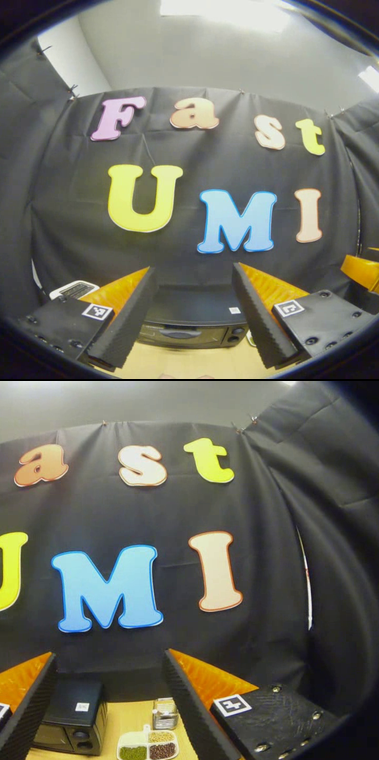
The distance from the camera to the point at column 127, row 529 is 72.6 cm.
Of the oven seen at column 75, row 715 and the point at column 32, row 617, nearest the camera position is the oven seen at column 75, row 715.
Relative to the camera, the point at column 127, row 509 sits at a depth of 73.7 cm.
